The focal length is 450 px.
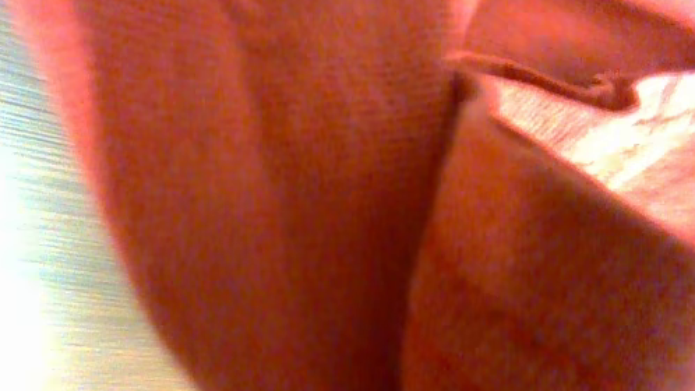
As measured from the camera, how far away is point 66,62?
0.098 meters

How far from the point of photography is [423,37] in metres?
0.113

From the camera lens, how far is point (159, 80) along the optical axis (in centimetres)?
10.7

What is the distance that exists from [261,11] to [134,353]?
10.9cm

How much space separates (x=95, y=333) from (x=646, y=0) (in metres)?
0.182

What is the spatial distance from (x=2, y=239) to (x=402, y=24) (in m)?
0.114

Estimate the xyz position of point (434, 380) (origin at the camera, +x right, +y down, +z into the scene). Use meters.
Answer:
(0.023, 0.049, 0.122)

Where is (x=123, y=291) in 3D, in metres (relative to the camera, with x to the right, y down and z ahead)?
(-0.063, 0.027, 0.129)

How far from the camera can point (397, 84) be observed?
0.116 meters

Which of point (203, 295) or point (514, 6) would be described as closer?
point (514, 6)

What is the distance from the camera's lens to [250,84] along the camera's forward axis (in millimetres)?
113

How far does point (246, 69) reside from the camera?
0.364 feet

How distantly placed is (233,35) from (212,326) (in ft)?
0.282

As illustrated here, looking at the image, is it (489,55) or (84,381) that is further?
(84,381)

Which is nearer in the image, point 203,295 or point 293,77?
point 293,77

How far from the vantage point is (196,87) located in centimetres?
11.0

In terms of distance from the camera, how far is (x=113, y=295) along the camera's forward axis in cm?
12.9

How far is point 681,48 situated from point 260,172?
12.6 cm

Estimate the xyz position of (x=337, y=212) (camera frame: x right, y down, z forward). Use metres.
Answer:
(-0.003, 0.005, 0.131)

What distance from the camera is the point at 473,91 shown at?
0.120 m

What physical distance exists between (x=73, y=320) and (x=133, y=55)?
0.260 ft
